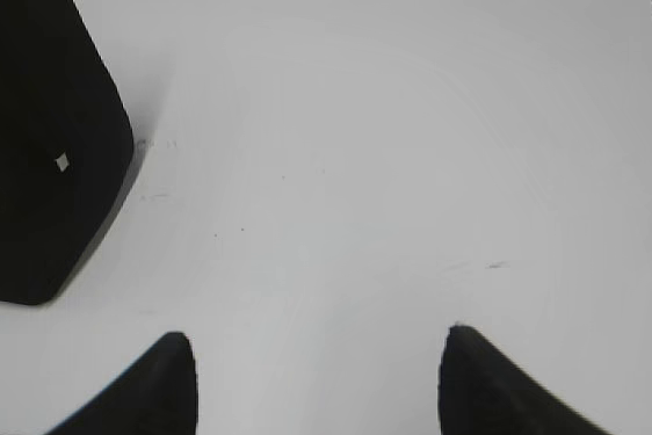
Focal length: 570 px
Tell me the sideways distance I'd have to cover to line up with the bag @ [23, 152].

left by 17.5 cm

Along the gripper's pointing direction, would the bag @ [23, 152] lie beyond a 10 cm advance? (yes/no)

yes

